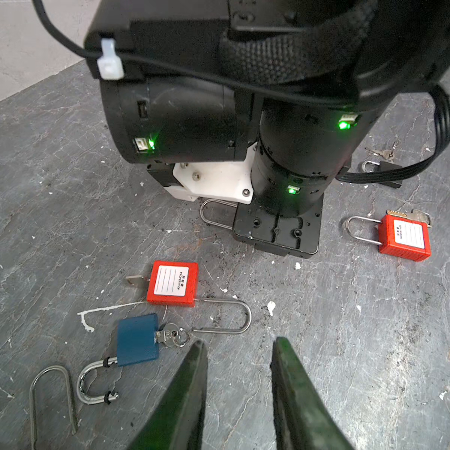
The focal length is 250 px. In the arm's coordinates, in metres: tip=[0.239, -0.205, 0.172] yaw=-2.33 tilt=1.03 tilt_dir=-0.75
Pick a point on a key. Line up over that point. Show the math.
Key: at (135, 278)
Where the gripper would land: (240, 374)
Gap right in the image: about -0.108 m
Gap up in the image: about 0.081 m
Image right, in the arm's axes = (cos(yaw), sin(yaw)) = (cos(-2.33), sin(-2.33)) = (-0.688, -0.725)
Image up, in the arm's axes = (-sin(yaw), cos(yaw)) = (0.725, -0.688)
Move = gap right * image right + gap up * image up = -0.108 * (-0.688, -0.725) + 0.081 * (0.725, -0.688) = (0.133, 0.023) m
Target = tip + move = (0.239, -0.205) + (0.133, 0.023) = (0.372, -0.182) m
Length of the move = sqrt(0.133^2 + 0.023^2) = 0.135 m
Lined up before the move (within 0.02 m)? 0.135 >= 0.02, so no
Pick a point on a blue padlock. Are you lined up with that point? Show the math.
Blue padlock: at (137, 340)
Where the gripper would land: (240, 374)
Gap right in the image: about -0.093 m
Gap up in the image: about 0.025 m
Image right, in the arm's axes = (cos(yaw), sin(yaw)) = (cos(-2.33), sin(-2.33)) = (-0.688, -0.725)
Image up, in the arm's axes = (-sin(yaw), cos(yaw)) = (0.725, -0.688)
Move = gap right * image right + gap up * image up = -0.093 * (-0.688, -0.725) + 0.025 * (0.725, -0.688) = (0.082, 0.050) m
Target = tip + move = (0.239, -0.205) + (0.082, 0.050) = (0.321, -0.155) m
Length of the move = sqrt(0.082^2 + 0.050^2) = 0.096 m
Lined up (within 0.02 m)? 0.096 >= 0.02, so no
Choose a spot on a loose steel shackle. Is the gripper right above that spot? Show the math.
Loose steel shackle: at (32, 399)
Where the gripper would land: (240, 374)
Gap right in the image: about -0.180 m
Gap up in the image: about -0.017 m
Image right, in the arm's axes = (cos(yaw), sin(yaw)) = (cos(-2.33), sin(-2.33)) = (-0.688, -0.725)
Image up, in the arm's axes = (-sin(yaw), cos(yaw)) = (0.725, -0.688)
Move = gap right * image right + gap up * image up = -0.180 * (-0.688, -0.725) + (-0.017) * (0.725, -0.688) = (0.112, 0.142) m
Target = tip + move = (0.239, -0.205) + (0.112, 0.142) = (0.351, -0.063) m
Length of the move = sqrt(0.112^2 + 0.142^2) = 0.181 m
Lined up (within 0.02 m)? 0.181 >= 0.02, so no
